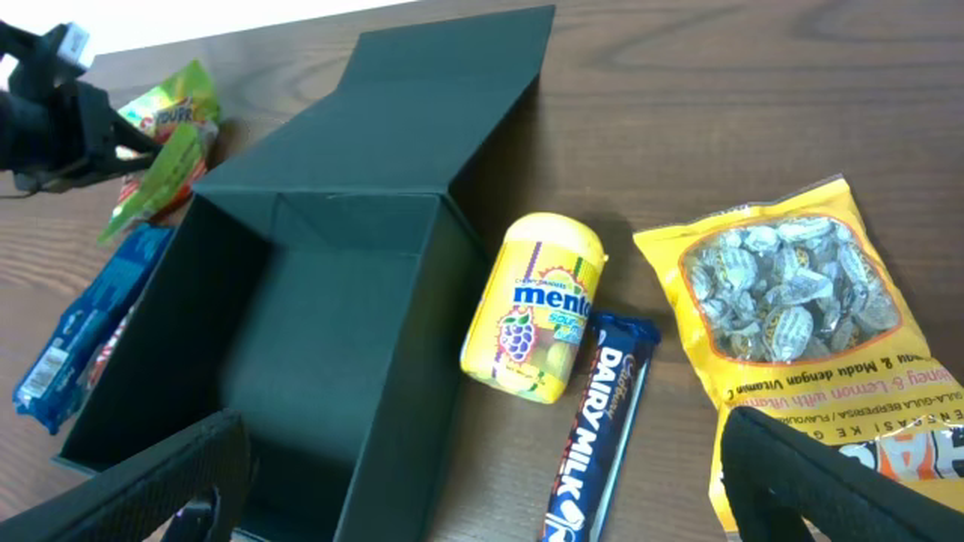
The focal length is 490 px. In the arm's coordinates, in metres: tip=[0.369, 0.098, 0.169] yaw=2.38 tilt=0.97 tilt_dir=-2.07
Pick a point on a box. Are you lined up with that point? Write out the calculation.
Box: pixel (298, 324)
Where the gripper would land if lowered straight down: (596, 498)
Offset right in the image ≈ -0.204 m
Offset up in the image ≈ 0.119 m
Image right, in the arm's axes = (cos(yaw), sin(yaw)) = (cos(2.38), sin(2.38)) = (-0.724, 0.690)
Image up, in the arm's axes = (-sin(yaw), cos(yaw)) = (-0.690, -0.724)
Move = offset right × image right + offset up × image up = -0.204 × (-0.724, 0.690) + 0.119 × (-0.690, -0.724) = (0.066, -0.227) m
Goal = tip + move = (0.369, 0.098) + (0.066, -0.227) = (0.435, -0.129) m
Length of the move = √(0.066² + (-0.227)²) = 0.236 m
Lined up (within 0.02 m)? 0.236 ≥ 0.02, so no
